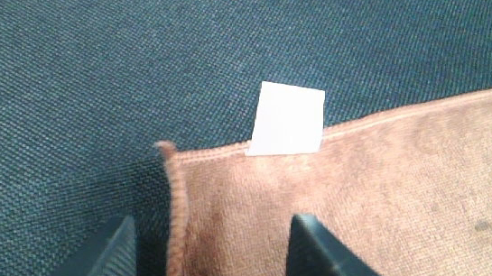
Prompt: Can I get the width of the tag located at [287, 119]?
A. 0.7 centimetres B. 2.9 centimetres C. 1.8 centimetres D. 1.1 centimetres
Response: B. 2.9 centimetres

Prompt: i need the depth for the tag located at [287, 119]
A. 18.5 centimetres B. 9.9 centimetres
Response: A. 18.5 centimetres

